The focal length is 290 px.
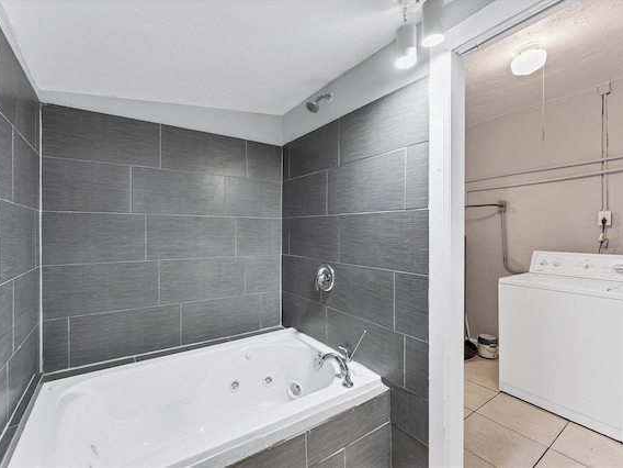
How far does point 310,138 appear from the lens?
2.05m

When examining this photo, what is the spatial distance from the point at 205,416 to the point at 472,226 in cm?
302

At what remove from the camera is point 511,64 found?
1.98m

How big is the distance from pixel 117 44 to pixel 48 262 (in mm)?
1219

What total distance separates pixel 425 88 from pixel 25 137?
187 cm

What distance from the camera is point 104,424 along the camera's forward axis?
1.47m

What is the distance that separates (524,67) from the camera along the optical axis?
1.89 meters

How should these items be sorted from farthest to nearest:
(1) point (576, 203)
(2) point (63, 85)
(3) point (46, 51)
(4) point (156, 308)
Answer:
(1) point (576, 203) > (4) point (156, 308) > (2) point (63, 85) > (3) point (46, 51)

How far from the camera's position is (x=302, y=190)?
7.03ft

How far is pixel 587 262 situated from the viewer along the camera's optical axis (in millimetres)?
2270

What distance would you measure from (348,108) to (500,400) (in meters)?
2.40

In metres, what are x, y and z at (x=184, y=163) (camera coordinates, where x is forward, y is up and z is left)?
(1.97, 0.48, 0.87)

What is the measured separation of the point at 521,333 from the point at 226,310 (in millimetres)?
2227

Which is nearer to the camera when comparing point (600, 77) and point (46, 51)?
point (46, 51)

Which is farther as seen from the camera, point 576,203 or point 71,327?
point 576,203

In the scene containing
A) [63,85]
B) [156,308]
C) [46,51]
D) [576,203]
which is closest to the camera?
[46,51]

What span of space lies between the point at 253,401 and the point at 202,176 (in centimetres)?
158

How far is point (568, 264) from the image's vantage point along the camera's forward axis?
2.38m

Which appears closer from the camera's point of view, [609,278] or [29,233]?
[29,233]

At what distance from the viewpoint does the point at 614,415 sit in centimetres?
184

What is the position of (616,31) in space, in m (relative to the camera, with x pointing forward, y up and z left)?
(1.68, 1.12, -1.69)

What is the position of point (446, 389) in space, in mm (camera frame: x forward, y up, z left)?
(1294, -674, -586)

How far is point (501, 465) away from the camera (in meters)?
1.68
